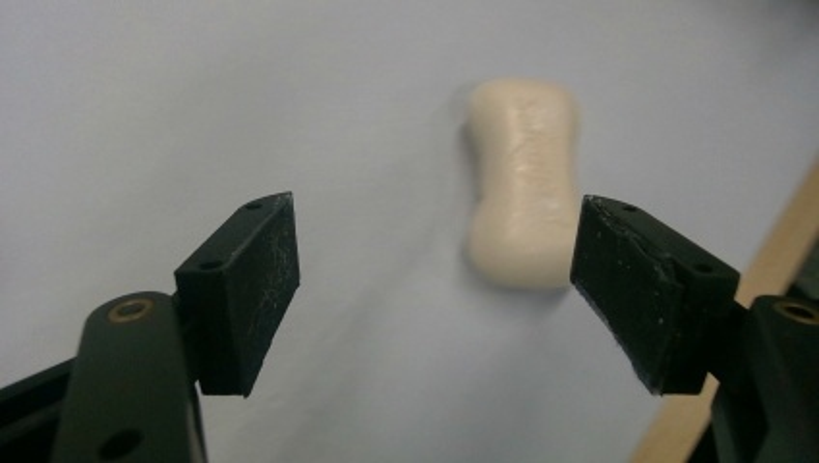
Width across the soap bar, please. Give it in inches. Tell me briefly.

I'd put it at 1.5 inches.

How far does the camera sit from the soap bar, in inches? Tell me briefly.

Estimated at 6.8 inches.

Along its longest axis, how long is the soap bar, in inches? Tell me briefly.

Probably 3.5 inches.

